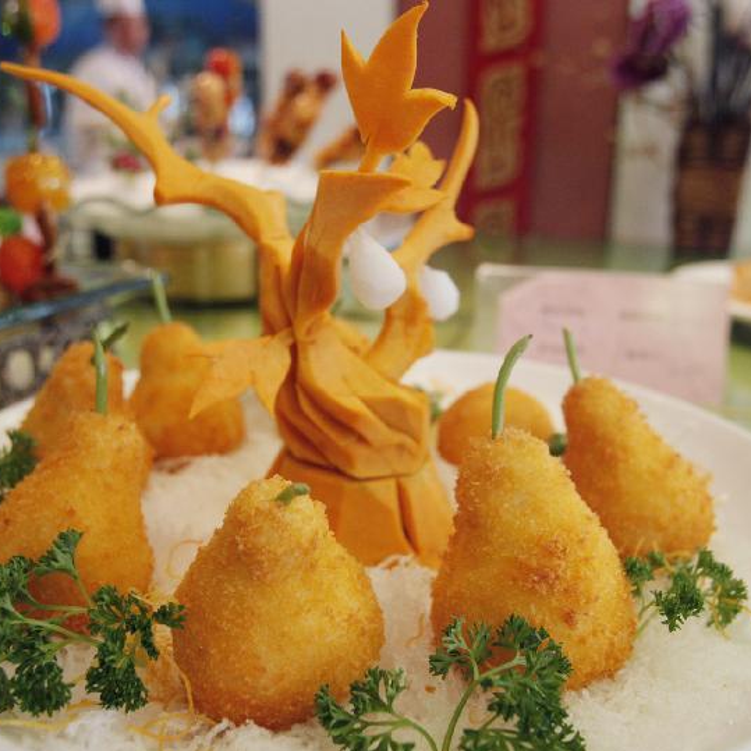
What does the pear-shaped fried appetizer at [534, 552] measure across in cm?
5.4
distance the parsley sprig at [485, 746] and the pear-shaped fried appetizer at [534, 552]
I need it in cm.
5.9
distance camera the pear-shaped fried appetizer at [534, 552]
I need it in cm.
29.0
